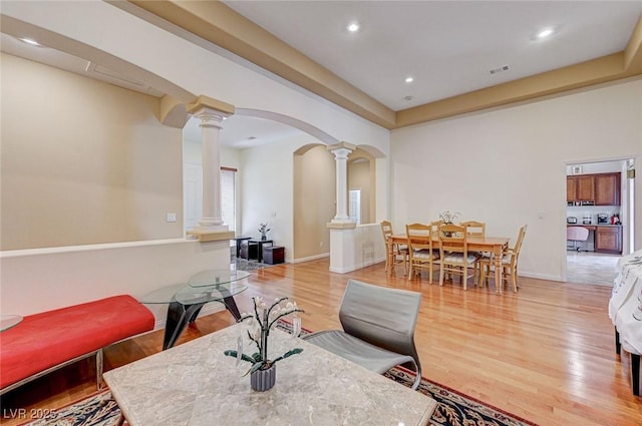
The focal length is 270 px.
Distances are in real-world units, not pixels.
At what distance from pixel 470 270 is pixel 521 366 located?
356 centimetres

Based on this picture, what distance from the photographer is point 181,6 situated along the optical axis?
258 cm

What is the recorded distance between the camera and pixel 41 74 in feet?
11.0

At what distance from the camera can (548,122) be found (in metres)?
4.80

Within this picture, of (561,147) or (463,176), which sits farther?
(463,176)

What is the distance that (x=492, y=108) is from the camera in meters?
5.31

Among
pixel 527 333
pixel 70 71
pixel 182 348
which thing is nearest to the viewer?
pixel 182 348

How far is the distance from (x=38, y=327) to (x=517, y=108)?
23.0ft

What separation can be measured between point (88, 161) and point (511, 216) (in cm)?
693

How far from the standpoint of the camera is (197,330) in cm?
294

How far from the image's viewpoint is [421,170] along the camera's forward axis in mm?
6258

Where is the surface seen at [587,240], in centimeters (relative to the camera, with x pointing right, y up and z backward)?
(751, -76, -770)

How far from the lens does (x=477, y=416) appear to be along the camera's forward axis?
1.67 metres

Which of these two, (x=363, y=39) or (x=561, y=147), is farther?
(x=561, y=147)

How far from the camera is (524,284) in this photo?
4.52 meters

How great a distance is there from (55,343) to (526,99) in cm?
687

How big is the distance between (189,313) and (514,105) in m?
6.15

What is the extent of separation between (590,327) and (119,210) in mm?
5961

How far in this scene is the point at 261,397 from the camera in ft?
3.60

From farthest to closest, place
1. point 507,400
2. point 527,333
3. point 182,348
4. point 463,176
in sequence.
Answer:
point 463,176 → point 527,333 → point 507,400 → point 182,348

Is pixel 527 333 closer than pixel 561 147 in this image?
Yes

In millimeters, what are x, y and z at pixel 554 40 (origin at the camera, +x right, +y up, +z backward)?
(3121, 2309, -3654)

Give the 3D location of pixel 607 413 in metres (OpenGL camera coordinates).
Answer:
(1.78, -1.25, -1.70)
